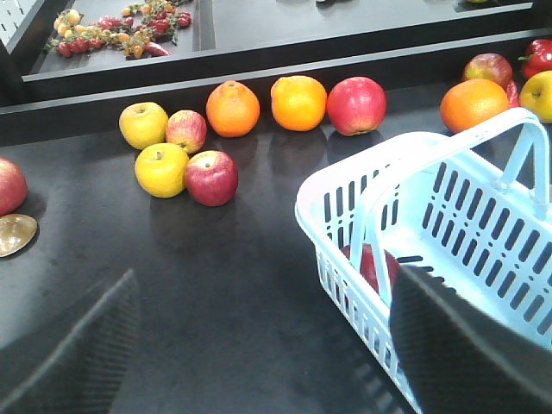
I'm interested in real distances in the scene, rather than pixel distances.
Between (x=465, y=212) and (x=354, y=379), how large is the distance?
211 mm

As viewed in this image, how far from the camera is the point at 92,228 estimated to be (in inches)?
24.23

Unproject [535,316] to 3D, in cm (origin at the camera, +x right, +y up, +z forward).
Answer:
(26.9, -12.8, 42.9)

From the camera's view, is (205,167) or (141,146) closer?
(205,167)

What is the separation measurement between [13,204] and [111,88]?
11.95 inches

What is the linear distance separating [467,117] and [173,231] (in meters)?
0.455

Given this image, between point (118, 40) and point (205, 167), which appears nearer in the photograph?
point (205, 167)

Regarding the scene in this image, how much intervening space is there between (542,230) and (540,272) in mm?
49

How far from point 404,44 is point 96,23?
747 mm

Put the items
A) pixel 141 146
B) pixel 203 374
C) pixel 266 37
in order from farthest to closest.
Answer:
1. pixel 266 37
2. pixel 141 146
3. pixel 203 374

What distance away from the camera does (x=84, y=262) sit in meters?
0.572

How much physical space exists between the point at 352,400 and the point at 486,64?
0.569m

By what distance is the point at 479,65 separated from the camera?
0.708m

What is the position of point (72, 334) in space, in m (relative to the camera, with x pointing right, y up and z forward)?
(-0.039, -0.030, 0.087)

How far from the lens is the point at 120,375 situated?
0.110 meters

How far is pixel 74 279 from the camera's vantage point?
1.816ft

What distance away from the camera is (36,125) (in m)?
0.762

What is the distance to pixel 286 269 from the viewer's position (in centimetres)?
53.5

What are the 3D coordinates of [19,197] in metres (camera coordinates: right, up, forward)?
(-0.368, -0.016, 0.649)

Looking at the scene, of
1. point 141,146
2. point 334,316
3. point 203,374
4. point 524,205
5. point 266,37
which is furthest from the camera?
point 266,37

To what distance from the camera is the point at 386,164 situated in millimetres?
470

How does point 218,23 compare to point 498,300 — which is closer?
point 498,300

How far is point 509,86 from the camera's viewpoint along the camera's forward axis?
0.716 m
